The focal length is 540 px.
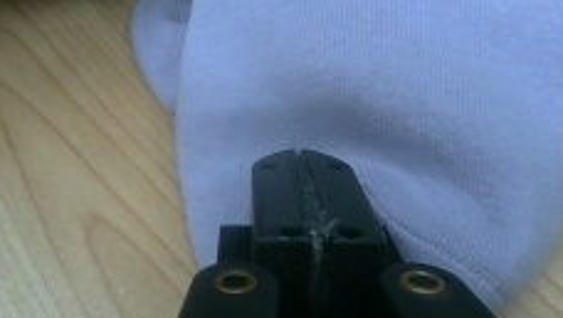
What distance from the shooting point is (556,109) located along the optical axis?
0.302 ft

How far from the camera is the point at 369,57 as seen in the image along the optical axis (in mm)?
95

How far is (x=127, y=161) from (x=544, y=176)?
8.5cm

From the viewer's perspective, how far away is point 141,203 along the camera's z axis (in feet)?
0.39

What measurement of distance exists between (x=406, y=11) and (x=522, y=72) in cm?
2.2

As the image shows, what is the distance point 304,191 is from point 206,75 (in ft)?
0.10

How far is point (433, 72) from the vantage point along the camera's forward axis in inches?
3.67

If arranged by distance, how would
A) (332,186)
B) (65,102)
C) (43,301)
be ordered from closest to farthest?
(332,186), (43,301), (65,102)

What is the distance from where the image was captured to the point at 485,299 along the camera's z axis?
85 millimetres

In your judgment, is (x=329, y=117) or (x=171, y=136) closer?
(x=329, y=117)

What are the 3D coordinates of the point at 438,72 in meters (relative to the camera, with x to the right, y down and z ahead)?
(0.026, -0.015, 0.093)

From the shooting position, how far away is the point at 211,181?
0.10m

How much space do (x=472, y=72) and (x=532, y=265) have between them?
33 mm

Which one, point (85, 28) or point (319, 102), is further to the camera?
point (85, 28)

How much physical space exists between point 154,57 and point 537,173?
8.8cm

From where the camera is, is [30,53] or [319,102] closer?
[319,102]

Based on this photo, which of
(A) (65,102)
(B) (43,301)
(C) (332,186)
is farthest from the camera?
(A) (65,102)

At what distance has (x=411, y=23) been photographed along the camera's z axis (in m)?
0.10

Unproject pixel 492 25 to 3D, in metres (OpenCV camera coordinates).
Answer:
(0.036, -0.023, 0.096)

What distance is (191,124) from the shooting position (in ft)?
0.32

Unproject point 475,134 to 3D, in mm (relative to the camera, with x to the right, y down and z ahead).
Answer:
(31, -4, 90)

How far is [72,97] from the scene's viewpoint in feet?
0.43
